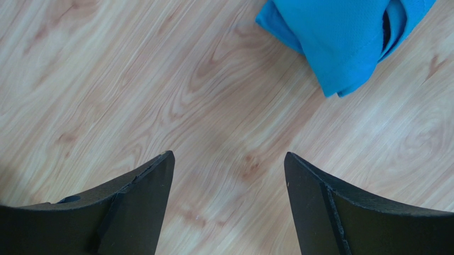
Input: Left or right: which way must the jaws travel to line up with the teal cloth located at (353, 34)?
Output: Right
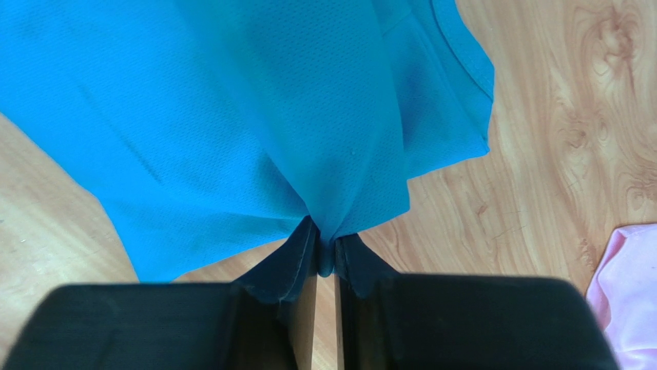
Input: Left or right: which way must the jaws travel to line up with the cloth located at (217, 149)?
Output: Left
